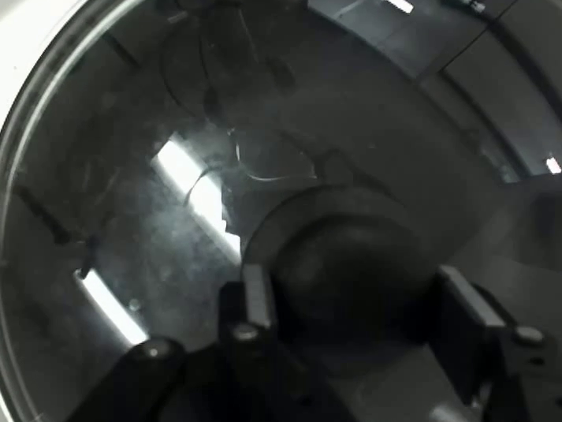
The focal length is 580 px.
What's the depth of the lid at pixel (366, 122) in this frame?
approx. 20.8 centimeters
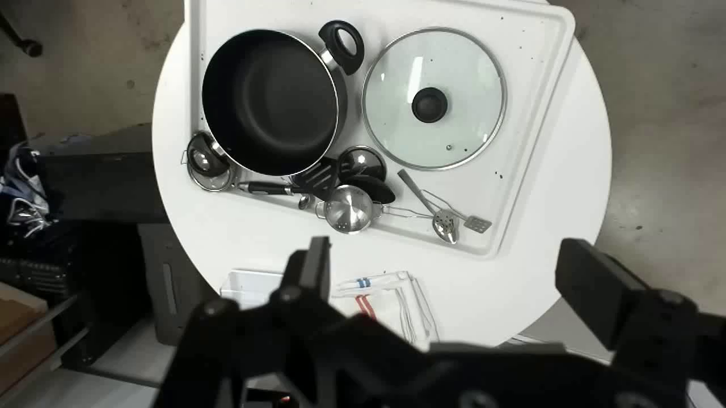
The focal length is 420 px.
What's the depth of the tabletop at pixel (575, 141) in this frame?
approx. 70.6 centimeters
